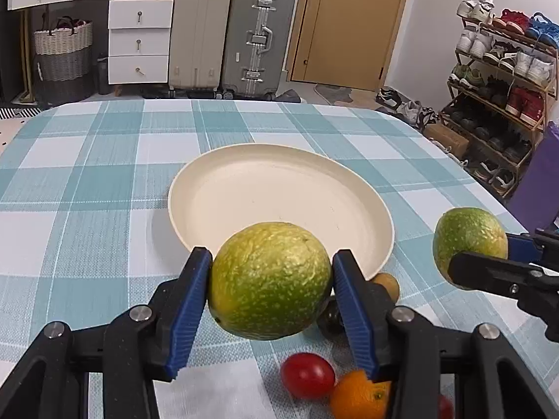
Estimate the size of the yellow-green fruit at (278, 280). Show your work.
Actual size ≈ 4.3 cm
Edge pixels: (210, 279), (330, 282)
Apparent size = √((330 − 210)² + (282 − 279)²) = 120 px
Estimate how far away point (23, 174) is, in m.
0.303
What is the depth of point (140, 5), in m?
1.635
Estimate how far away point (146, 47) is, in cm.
182.3
